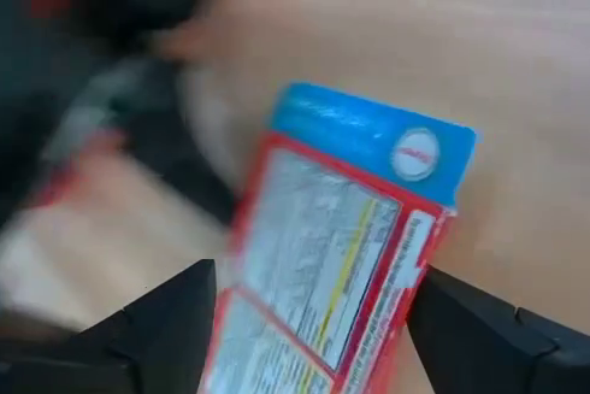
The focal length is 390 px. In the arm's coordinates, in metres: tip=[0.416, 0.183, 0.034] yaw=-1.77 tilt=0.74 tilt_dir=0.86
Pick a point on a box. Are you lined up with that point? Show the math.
Box: pixel (336, 264)
Spot straight below the gripper: (326, 281)
Error right in the image ~ 0.003 m
Error up in the image ~ 0.005 m
Image right, in the arm's axes = (cos(yaw), sin(yaw)) = (cos(-1.77), sin(-1.77)) = (-0.198, -0.980)
Image up, in the arm's axes = (-sin(yaw), cos(yaw)) = (0.980, -0.198)
Move = error right * image right + error up * image up = 0.003 * (-0.198, -0.980) + 0.005 * (0.980, -0.198) = (0.004, -0.004) m
New position = tip + move = (0.416, 0.183) + (0.004, -0.004) = (0.420, 0.179) m
Length of the move = sqrt(0.004**2 + (-0.004)**2) = 0.006 m
Lined up (within 0.02 m)? 0.006 < 0.02, so yes
